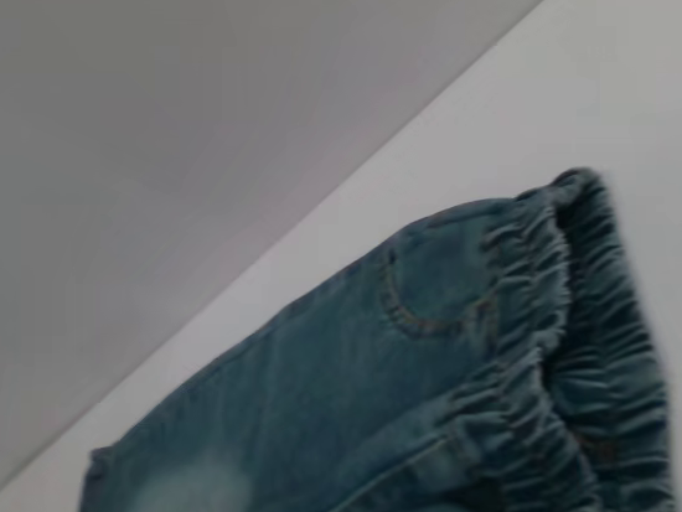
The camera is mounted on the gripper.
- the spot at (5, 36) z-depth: 43.3 cm.
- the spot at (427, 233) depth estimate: 39.9 cm.
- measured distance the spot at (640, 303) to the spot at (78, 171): 37.8 cm.
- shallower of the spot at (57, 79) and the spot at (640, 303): The spot at (640, 303).
